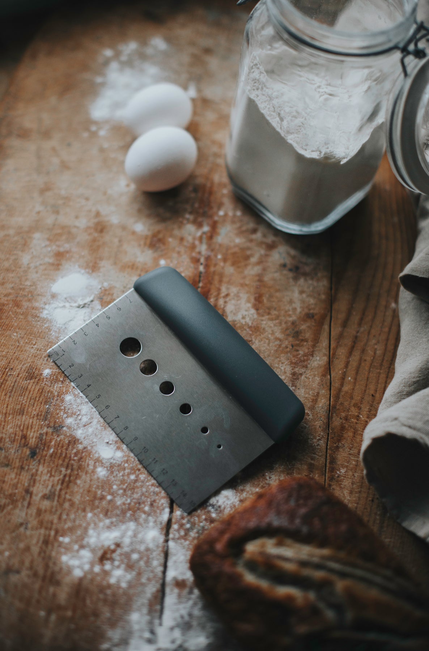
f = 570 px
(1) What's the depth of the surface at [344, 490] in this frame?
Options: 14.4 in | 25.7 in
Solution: 14.4 in
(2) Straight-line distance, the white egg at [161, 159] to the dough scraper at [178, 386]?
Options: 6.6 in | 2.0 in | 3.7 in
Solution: 6.6 in
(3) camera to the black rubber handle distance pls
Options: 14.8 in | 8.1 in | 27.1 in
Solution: 14.8 in
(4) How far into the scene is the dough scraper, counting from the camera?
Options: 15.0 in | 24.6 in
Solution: 15.0 in
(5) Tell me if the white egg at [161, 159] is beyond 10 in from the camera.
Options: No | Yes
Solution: Yes
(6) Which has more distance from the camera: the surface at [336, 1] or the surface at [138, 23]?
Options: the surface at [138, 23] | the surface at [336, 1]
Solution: the surface at [138, 23]
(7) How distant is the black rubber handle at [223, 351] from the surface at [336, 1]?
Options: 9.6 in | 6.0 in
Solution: 9.6 in
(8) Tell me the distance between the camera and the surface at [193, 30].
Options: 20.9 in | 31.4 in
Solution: 20.9 in
